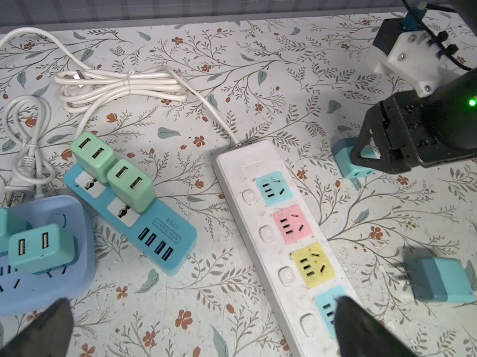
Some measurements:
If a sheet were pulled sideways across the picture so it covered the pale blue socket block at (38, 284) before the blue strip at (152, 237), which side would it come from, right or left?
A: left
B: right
A: left
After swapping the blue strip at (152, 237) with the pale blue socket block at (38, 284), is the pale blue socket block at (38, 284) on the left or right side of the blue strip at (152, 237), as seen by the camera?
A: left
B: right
B: right
